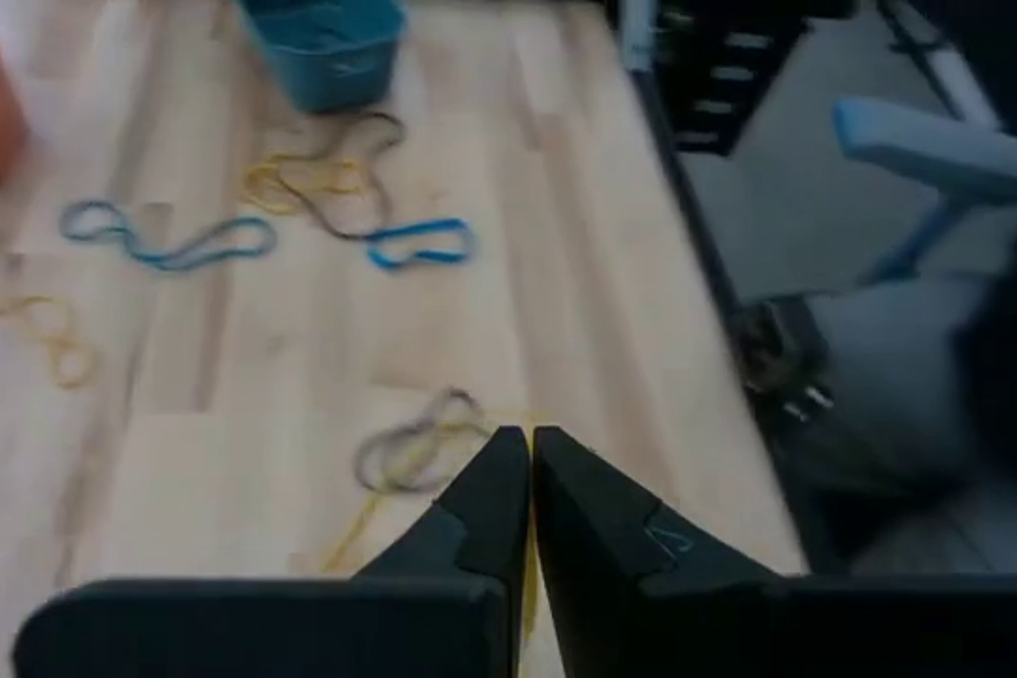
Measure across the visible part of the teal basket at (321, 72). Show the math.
True size ≈ 9.2 cm
Edges: (264, 56), (394, 56)
Size in pixels = 394 − 264 = 130 px
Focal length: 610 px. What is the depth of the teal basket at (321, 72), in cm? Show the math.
Depth = focal length × true size ÷ size in pixels = 610 × 9.2 ÷ 130 = 43.2 cm
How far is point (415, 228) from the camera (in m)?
0.420
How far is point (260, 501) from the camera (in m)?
0.313
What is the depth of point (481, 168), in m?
0.461
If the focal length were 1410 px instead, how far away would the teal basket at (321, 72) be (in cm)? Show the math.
Depth = focal length × true size ÷ size in pixels = 1410 × 9.2 ÷ 130 = 99.8 cm
